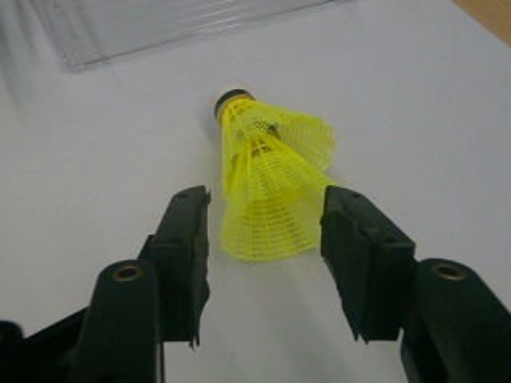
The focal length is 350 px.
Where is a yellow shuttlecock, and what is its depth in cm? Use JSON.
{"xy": [277, 139], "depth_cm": 17.5}
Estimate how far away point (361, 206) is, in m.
0.088
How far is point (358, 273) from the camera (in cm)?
7.8
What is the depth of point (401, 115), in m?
0.242
